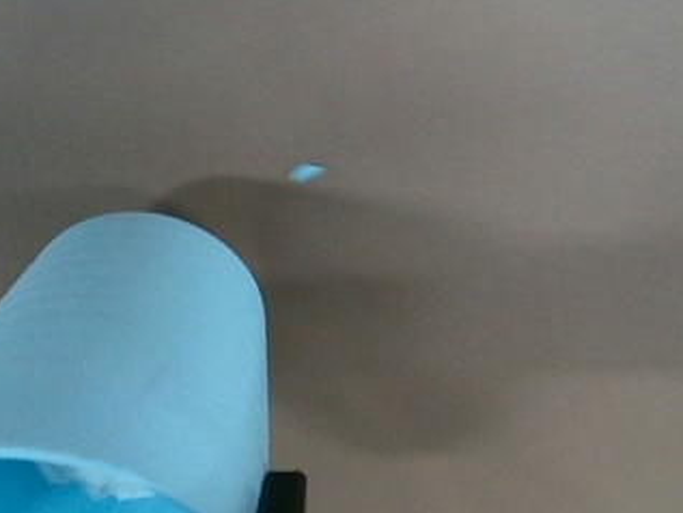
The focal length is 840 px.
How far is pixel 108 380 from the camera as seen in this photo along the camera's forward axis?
5.54 inches

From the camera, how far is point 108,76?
19.9 cm

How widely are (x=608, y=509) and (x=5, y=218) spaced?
7.36 inches

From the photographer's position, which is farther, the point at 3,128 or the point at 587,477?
the point at 587,477

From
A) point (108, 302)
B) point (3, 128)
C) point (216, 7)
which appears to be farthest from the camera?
point (3, 128)

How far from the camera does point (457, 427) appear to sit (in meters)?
0.236

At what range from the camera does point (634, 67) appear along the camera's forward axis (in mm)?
183

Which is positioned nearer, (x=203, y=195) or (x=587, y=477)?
(x=203, y=195)

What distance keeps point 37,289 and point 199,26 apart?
0.070 meters

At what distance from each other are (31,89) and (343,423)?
0.124 meters

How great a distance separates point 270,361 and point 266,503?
0.085 metres

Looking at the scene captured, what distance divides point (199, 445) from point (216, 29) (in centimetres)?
9.7

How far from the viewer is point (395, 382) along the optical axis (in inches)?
9.11

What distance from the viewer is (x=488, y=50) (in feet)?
0.605

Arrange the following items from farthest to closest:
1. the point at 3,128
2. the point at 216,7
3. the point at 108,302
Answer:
the point at 3,128 → the point at 216,7 → the point at 108,302

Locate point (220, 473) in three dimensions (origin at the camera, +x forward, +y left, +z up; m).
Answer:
(0.141, 0.020, -0.036)

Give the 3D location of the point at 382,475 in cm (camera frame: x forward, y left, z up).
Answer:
(24.8, -1.2, -6.3)

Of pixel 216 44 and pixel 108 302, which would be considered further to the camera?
pixel 216 44

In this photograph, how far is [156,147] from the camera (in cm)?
20.6

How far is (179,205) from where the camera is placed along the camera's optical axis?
0.213 metres

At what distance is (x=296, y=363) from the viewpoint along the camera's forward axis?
0.231 meters

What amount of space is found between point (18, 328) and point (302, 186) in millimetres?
79

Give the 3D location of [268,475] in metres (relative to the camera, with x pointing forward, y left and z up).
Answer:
(0.159, 0.014, -0.041)
